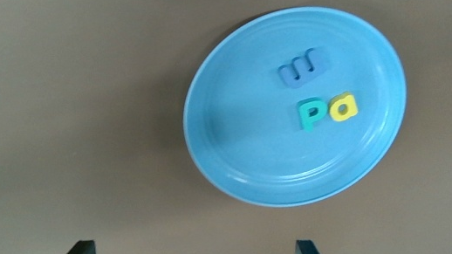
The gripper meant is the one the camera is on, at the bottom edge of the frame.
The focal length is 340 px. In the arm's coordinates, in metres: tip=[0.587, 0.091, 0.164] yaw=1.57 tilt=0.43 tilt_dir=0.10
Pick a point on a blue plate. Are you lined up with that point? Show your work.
Blue plate: at (296, 103)
Spot straight below the gripper: (197, 110)
Offset right in the picture: about 0.090 m
Offset up in the picture: about -0.006 m, after correcting for the viewing angle (in raw pixels, the point is above the landing spot)
Picture right, in the arm's axes = (cos(yaw), sin(yaw)) = (cos(1.57), sin(1.57)) = (0.001, 1.000)
Picture up, in the arm's axes = (-sin(yaw), cos(yaw)) = (-1.000, 0.001)
Move = offset right * picture right + offset up * picture up = 0.090 * (0.001, 1.000) + (-0.006) * (-1.000, 0.001) = (0.006, 0.090) m
Target = tip + move = (0.587, 0.091) + (0.006, 0.090) = (0.593, 0.181) m
Distance to move = sqrt(0.006^2 + 0.090^2) = 0.090 m
Lined up (within 0.02 m)? 0.090 >= 0.02, so no
